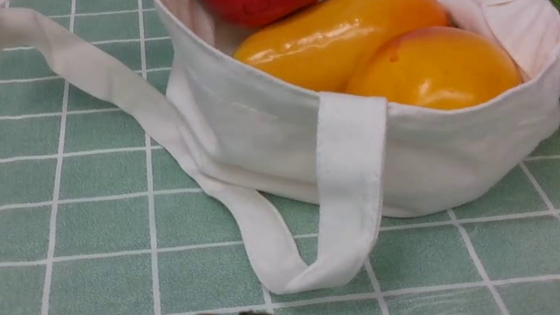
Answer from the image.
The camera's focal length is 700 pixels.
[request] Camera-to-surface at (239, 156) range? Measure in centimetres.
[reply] approximately 31.8cm
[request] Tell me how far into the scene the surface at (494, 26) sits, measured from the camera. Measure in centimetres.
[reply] approximately 33.1cm
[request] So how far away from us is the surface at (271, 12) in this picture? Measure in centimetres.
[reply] approximately 35.5cm
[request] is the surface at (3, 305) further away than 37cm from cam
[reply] nope
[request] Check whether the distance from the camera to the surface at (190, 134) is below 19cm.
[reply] nope
